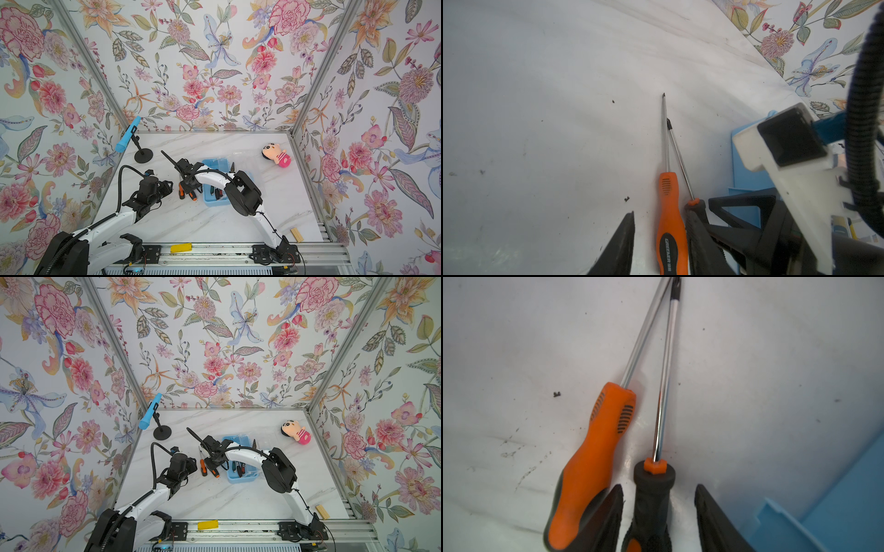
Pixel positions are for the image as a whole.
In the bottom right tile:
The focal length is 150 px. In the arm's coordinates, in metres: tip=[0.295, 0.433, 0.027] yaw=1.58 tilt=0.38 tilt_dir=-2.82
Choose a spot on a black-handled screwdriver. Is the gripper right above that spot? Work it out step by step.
Black-handled screwdriver: at (652, 498)
Spot straight below the gripper: (655, 495)
Offset right in the picture ≈ -0.001 m
Offset up in the picture ≈ 0.003 m
Picture right, in the arm's axes = (cos(yaw), sin(yaw)) = (cos(1.58), sin(1.58)) = (-0.009, 1.000)
Picture up, in the arm's axes = (-sin(yaw), cos(yaw)) = (-1.000, -0.009)
Move = offset right · picture right + offset up · picture up = -0.001 · (-0.009, 1.000) + 0.003 · (-1.000, -0.009) = (-0.003, -0.001) m
New position = tip + move = (0.295, 0.433) + (-0.003, -0.001) = (0.292, 0.432) m
Distance to move = √((-0.003)² + (-0.001)²) = 0.003 m
Lined up (within 0.02 m)? 0.003 < 0.02, so yes
